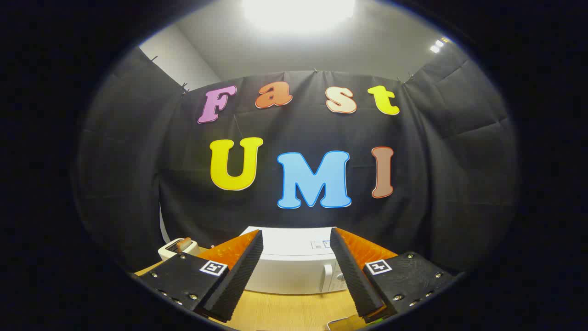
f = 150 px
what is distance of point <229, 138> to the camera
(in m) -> Roughly 0.75 m
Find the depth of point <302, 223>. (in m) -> Roughly 0.67 m
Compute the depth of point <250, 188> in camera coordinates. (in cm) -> Roughly 70 cm
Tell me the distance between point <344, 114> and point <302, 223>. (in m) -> Roughly 0.69 m
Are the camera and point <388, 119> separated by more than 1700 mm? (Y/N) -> N
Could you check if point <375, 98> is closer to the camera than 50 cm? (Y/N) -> N
